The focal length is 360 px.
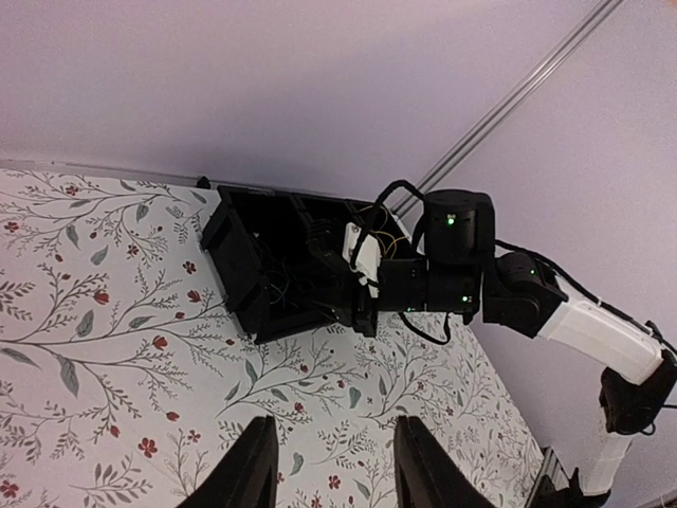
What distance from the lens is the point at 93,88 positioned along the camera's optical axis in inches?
12.60

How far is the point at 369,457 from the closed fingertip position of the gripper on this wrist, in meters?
0.353

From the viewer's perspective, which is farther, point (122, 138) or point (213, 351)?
point (122, 138)

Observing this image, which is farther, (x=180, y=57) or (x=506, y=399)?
(x=506, y=399)

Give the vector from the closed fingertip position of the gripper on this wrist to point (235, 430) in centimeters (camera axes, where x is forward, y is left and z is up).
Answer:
(21.6, 9.7, -12.3)

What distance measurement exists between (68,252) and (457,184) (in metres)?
0.825

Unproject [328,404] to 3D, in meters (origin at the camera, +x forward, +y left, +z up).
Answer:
(0.402, 0.008, -0.184)

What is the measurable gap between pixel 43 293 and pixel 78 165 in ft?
0.674

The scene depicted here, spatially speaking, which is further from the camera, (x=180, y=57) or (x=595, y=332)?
(x=180, y=57)

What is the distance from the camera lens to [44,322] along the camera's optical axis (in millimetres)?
246

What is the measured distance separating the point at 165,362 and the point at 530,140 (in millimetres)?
836

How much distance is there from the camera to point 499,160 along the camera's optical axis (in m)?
0.789

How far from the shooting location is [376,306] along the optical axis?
0.364m

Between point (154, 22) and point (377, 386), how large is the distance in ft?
1.728

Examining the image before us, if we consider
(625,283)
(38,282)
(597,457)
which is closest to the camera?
(38,282)

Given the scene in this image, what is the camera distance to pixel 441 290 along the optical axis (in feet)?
1.146

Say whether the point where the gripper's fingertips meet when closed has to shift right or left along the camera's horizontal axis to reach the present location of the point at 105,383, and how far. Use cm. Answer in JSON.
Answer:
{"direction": "left", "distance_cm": 20.0}

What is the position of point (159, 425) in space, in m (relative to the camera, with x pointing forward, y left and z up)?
(0.265, 0.154, -0.155)

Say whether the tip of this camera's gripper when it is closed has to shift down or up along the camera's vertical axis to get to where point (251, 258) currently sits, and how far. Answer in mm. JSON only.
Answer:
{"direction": "up", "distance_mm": 42}

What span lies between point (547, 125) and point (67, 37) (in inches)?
35.17

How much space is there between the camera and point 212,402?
0.314 metres

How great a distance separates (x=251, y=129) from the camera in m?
0.505

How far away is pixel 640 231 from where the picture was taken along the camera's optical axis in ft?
1.879

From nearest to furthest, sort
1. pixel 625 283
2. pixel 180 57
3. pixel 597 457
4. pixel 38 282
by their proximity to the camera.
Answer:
pixel 38 282 → pixel 180 57 → pixel 597 457 → pixel 625 283

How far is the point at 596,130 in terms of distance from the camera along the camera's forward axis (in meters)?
0.631

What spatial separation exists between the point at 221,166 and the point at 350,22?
29.0 cm

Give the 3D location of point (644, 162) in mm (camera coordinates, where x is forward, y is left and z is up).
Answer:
(560, -663, 186)
